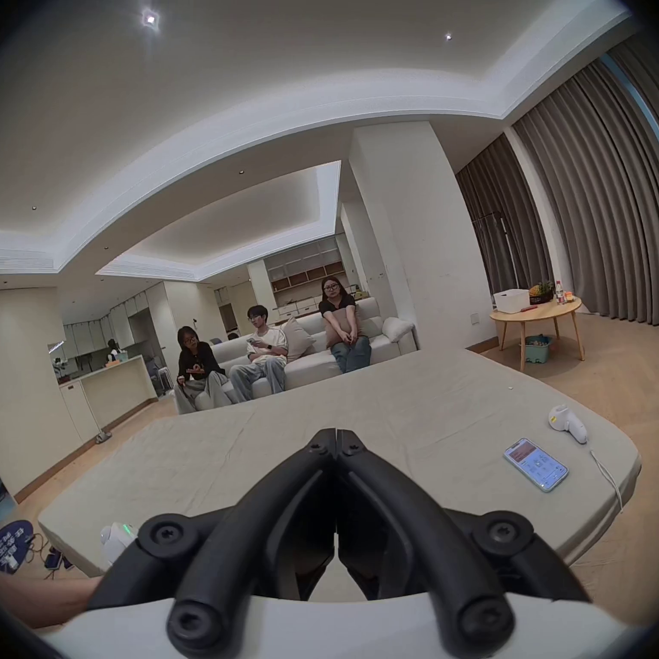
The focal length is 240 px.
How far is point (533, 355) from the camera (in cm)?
145.9
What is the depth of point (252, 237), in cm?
494.5
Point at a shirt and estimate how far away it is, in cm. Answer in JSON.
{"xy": [346, 300], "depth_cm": 252.6}
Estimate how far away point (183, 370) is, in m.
2.284
